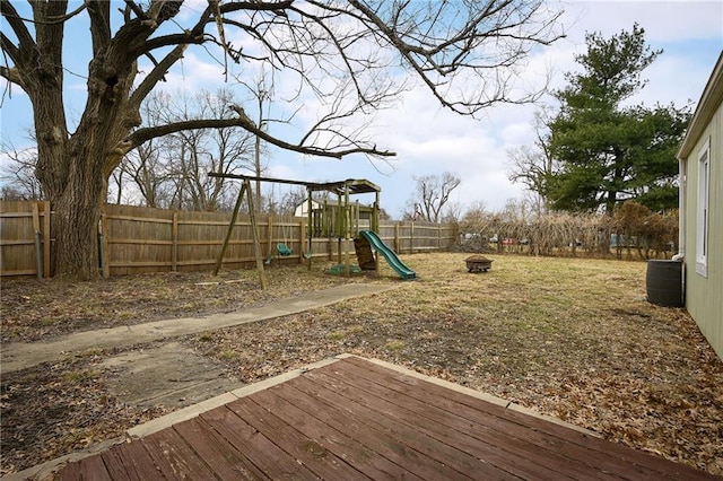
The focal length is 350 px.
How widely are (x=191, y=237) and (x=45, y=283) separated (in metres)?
3.18

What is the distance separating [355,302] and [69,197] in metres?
5.69

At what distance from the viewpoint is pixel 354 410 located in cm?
205

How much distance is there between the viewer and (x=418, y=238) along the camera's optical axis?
1700 cm

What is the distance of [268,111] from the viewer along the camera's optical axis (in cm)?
937

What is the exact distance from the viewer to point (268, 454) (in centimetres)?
164

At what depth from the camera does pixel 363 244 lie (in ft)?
31.6

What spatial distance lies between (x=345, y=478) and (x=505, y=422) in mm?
947

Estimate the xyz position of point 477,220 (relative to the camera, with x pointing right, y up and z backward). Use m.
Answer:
(5.70, 0.97, -17.47)

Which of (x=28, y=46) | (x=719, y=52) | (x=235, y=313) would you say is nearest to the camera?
(x=719, y=52)

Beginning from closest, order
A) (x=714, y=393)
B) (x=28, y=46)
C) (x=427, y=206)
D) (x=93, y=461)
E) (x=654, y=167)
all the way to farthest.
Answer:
(x=93, y=461)
(x=714, y=393)
(x=28, y=46)
(x=654, y=167)
(x=427, y=206)

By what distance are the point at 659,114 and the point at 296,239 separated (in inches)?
607

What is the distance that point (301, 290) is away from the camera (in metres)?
6.64

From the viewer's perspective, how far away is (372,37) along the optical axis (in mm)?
5777

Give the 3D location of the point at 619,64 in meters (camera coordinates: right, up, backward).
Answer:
(11.52, 7.84, -15.83)

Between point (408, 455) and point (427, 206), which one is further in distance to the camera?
point (427, 206)

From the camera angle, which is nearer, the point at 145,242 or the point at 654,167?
the point at 145,242

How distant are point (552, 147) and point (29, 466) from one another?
19.6m

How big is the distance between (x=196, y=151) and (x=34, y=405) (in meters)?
20.4

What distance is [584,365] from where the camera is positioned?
2.99 m

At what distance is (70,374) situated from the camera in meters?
2.73

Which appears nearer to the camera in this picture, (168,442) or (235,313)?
(168,442)

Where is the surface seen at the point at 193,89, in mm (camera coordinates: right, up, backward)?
(-7891, 7093, -16688)
